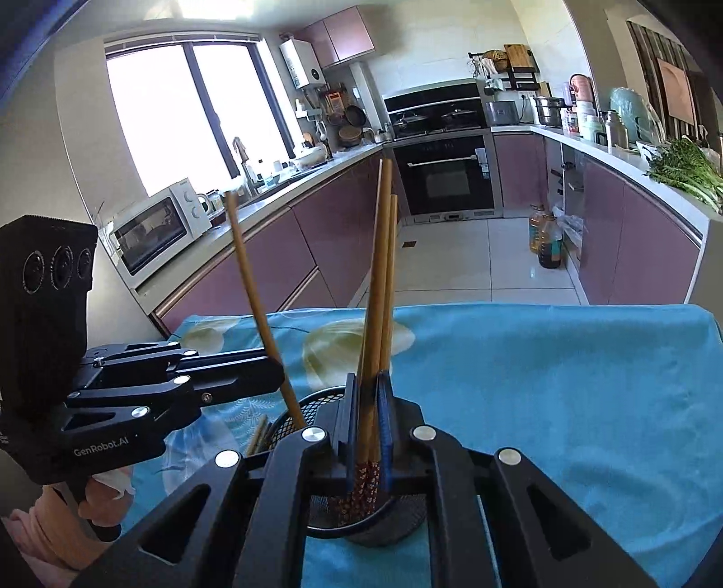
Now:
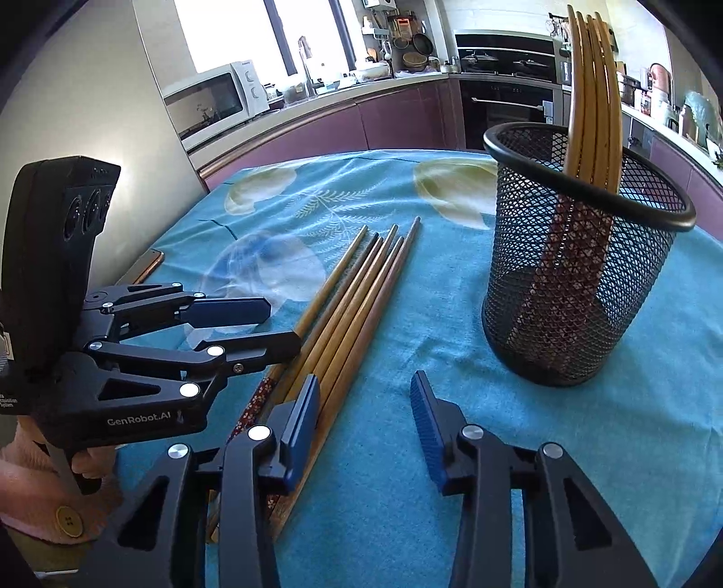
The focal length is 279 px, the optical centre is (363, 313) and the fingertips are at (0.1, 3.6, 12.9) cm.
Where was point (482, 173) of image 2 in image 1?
[357, 339]
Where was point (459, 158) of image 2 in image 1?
[341, 322]
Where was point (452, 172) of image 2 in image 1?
[331, 344]
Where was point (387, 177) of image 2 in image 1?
[285, 351]
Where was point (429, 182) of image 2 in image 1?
[313, 358]
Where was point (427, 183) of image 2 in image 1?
[311, 360]
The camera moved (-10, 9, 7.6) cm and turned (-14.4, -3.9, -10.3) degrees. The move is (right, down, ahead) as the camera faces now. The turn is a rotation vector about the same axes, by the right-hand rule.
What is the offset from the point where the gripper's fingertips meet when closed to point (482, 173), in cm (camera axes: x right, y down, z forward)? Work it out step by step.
Same point in image 1: (357, 339)
Lens distortion: too large to triangulate
Depth by eye ≈ 23.2 cm
Right of the camera ≈ 11.7 cm
Down from the camera ≈ -13.8 cm
Offset = (right, down, depth) - fingertips = (11.7, -13.8, 23.2) - (0.1, 3.6, 12.9) = (11.6, -17.4, 10.3) cm
Would the fingertips close on that exact spot? no
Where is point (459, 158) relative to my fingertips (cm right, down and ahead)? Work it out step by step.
Same point in image 1: (341, 322)
Lens distortion: too large to triangulate
Depth by eye ≈ 25.5 cm
Right of the camera ≈ 10.4 cm
Down from the camera ≈ -16.8 cm
Offset = (right, down, depth) - fingertips = (10.4, -16.8, 25.5) - (0.1, 3.6, 12.9) = (10.3, -20.4, 12.6) cm
Would the fingertips close on that exact spot? no
